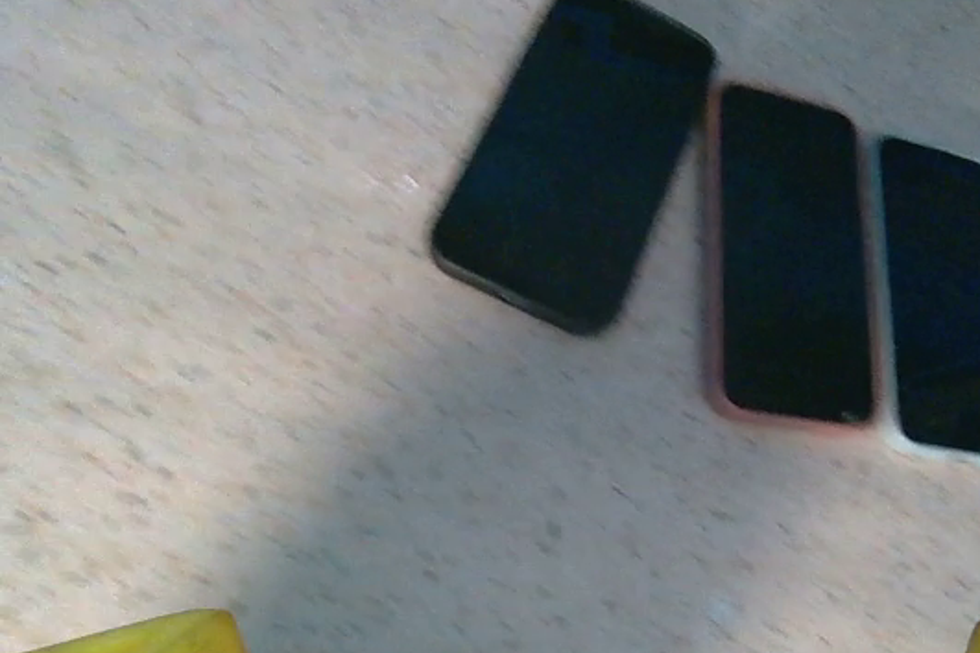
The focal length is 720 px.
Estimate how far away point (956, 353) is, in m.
0.305
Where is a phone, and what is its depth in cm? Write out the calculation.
Pixel: (543, 225)
Edge pixels: (496, 113), (662, 197)
Apparent span = √((662 − 496)² + (197 − 113)²) = 186 px
Real span ≈ 7.0 cm
Depth = focal length × real span ÷ apparent span = 720 × 7.0 ÷ 186 = 27.1 cm
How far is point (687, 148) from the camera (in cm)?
29.1
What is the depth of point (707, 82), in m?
0.305
